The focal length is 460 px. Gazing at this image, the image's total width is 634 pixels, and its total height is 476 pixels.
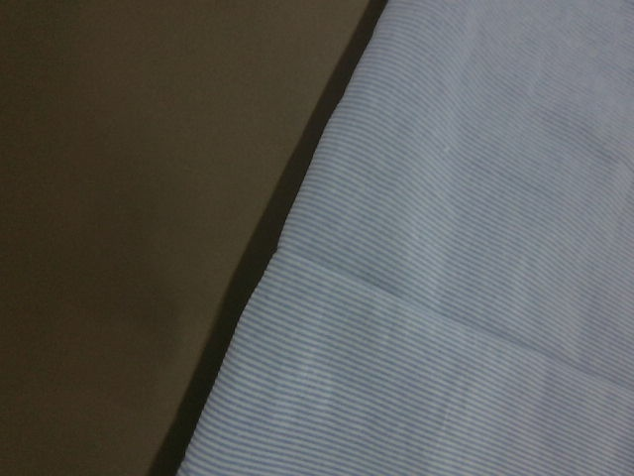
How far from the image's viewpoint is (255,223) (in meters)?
0.192

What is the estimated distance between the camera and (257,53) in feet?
0.644

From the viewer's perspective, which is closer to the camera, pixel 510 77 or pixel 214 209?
pixel 214 209

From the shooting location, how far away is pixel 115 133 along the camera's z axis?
0.584ft

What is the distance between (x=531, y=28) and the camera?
9.18 inches

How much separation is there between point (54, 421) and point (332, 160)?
0.143 meters

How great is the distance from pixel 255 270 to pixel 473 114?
0.127 meters

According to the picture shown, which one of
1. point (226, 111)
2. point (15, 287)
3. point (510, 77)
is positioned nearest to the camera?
point (15, 287)

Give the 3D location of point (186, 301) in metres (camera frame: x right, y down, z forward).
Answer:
(-0.052, 0.024, 0.182)

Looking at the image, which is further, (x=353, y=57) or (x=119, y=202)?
(x=353, y=57)

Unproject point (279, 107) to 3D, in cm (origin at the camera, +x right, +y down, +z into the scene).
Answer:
(-1.6, -5.7, 19.9)

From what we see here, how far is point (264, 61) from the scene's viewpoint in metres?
0.197

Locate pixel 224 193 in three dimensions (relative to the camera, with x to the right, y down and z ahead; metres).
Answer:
(-0.038, -0.019, 0.189)

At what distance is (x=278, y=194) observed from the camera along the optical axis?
0.196 m

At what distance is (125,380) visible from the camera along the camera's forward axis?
173 mm

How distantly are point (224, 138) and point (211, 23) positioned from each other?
4.8 centimetres

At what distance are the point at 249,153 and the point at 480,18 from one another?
0.436 feet

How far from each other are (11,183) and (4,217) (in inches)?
0.49

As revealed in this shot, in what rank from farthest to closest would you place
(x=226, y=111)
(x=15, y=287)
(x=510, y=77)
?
(x=510, y=77), (x=226, y=111), (x=15, y=287)

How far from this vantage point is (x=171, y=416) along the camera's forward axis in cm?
17.8

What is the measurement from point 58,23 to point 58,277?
0.095 metres

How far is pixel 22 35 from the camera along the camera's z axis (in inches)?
6.58

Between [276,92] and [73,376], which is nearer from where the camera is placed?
[73,376]
